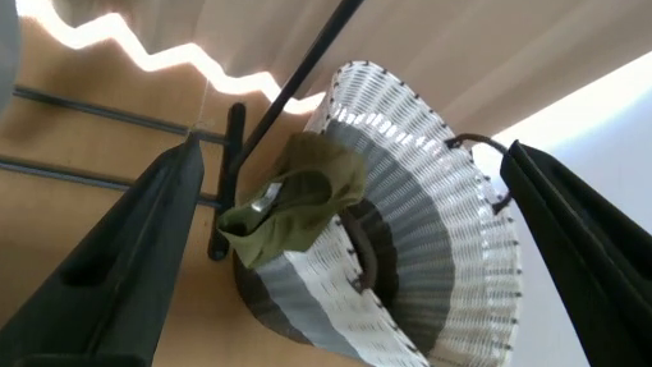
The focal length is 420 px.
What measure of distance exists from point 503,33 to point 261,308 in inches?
29.83

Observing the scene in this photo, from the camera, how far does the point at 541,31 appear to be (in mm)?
858

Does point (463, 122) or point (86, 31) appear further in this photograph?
point (463, 122)

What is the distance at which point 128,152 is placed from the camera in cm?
80.7

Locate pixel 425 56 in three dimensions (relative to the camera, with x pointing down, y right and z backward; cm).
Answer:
(-28.9, 22.8, -93.5)

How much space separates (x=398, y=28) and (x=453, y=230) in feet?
1.40

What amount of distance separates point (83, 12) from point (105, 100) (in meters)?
0.17

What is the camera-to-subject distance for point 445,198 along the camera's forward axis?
28.83 inches

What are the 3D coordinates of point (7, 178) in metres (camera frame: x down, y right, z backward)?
(-0.009, -0.555, -0.709)

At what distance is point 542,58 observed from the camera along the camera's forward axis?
923mm

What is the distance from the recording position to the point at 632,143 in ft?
2.82

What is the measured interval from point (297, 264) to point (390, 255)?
334 millimetres

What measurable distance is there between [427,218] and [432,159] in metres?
0.13

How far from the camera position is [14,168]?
2.339 feet

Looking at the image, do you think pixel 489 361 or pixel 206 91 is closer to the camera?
pixel 489 361

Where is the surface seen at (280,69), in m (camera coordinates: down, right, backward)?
(-0.267, -0.105, -0.966)

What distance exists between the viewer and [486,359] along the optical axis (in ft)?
2.01

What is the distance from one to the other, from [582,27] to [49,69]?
1.07 m

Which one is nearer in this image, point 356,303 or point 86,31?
point 356,303

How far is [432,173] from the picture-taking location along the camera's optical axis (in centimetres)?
73.2

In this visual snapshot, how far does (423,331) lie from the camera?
0.75 metres

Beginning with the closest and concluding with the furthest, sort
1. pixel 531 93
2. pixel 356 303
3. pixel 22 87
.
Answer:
pixel 356 303
pixel 22 87
pixel 531 93

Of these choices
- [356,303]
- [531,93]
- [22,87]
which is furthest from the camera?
[531,93]
